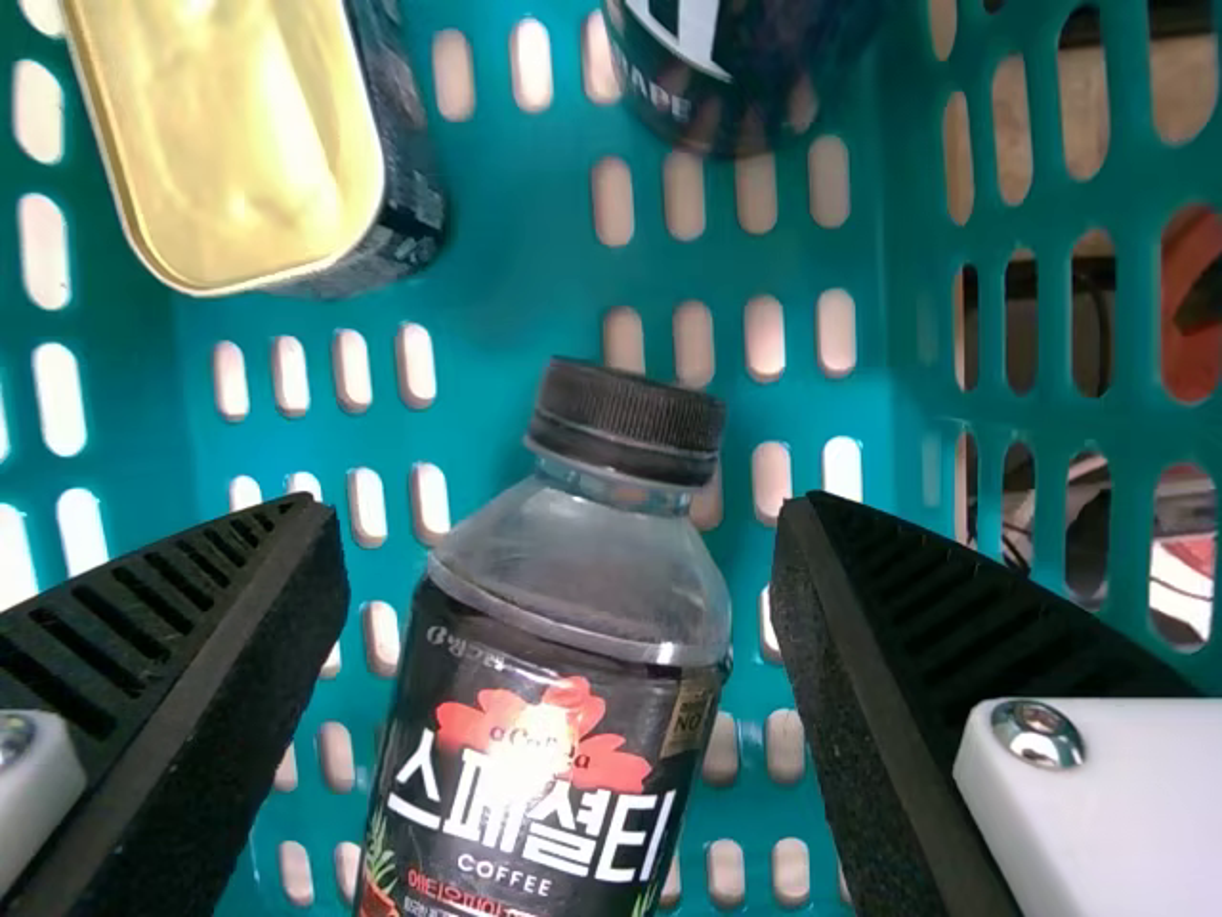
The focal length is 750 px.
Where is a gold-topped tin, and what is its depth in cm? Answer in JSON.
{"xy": [231, 113], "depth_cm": 14.4}
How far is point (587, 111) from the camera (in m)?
0.19
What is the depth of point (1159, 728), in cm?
6.4
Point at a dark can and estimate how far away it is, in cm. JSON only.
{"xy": [728, 77], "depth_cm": 12.8}
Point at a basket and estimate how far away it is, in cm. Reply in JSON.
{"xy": [804, 295], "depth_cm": 18.8}
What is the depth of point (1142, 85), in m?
0.10
